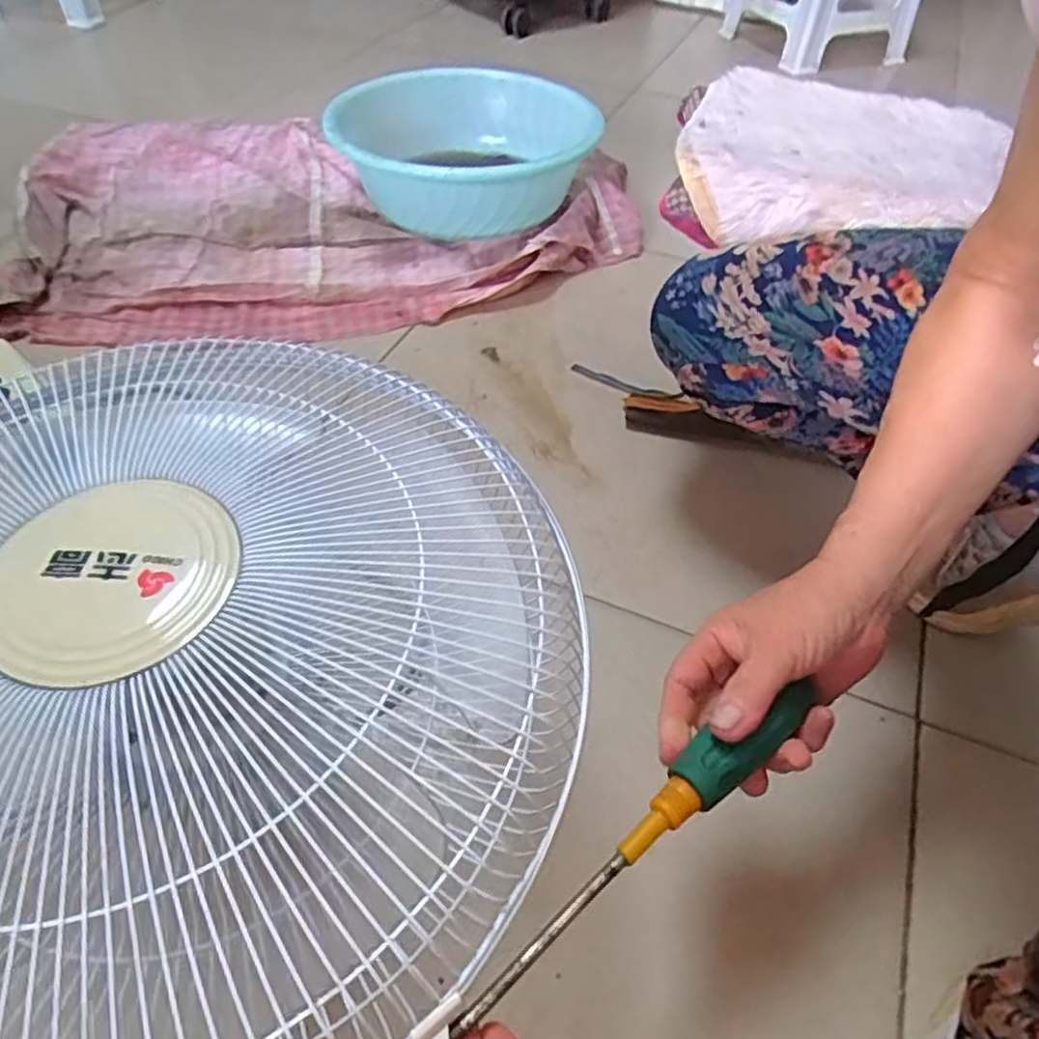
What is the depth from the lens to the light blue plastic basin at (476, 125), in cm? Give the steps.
Opposite edges: (322, 128), (605, 128)
True size across the view ≈ 41.2 cm
Apparent size = 605 - 322 = 283 px
Focal length ≈ 690 px
Distance from the camera = focal length * true size / apparent size = 690 * 41.2 / 283 = 100.5 cm
